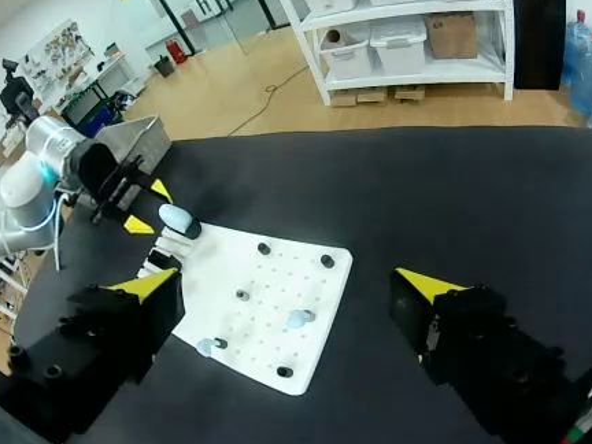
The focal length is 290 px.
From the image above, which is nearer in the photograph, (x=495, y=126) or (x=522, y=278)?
(x=522, y=278)

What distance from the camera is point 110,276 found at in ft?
1.42

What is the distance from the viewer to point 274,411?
0.24 metres

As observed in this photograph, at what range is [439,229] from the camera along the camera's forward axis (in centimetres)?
27.6

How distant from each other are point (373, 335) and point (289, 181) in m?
0.23

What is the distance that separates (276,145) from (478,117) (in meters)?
1.30

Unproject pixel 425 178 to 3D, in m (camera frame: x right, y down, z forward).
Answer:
(0.152, -0.047, 0.314)

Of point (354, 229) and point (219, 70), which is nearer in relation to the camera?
point (354, 229)

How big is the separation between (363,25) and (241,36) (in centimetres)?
259.8

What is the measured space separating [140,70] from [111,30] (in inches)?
35.83

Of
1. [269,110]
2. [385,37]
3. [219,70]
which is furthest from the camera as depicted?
[219,70]

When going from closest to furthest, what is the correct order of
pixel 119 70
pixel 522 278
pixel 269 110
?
pixel 522 278 → pixel 269 110 → pixel 119 70

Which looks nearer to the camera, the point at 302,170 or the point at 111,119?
the point at 302,170

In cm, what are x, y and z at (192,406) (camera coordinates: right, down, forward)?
(-11.3, 21.4, 26.4)

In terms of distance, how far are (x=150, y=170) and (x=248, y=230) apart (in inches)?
13.28

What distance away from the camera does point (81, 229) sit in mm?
567

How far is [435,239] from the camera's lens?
0.893ft

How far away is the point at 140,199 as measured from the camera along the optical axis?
1.737 feet

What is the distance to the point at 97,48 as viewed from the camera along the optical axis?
3.09 m

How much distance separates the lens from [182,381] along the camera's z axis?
28.5 centimetres

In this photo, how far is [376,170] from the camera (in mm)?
350

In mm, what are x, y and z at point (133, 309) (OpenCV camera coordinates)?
(-46, 27, 72)

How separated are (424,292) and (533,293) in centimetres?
21.7
